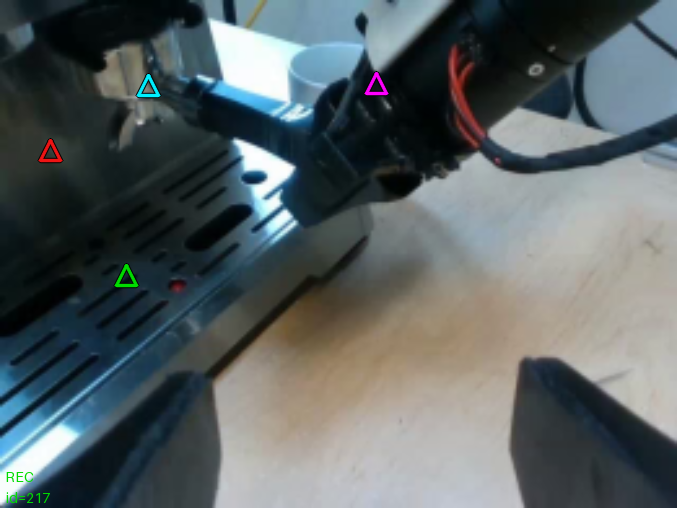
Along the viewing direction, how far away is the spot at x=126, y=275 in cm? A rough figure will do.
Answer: 38 cm
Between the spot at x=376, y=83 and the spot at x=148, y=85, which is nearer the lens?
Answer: the spot at x=376, y=83
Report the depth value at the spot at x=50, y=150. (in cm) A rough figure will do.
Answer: 38 cm
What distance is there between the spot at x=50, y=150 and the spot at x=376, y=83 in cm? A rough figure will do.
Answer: 22 cm
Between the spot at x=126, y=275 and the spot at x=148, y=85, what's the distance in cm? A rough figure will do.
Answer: 11 cm
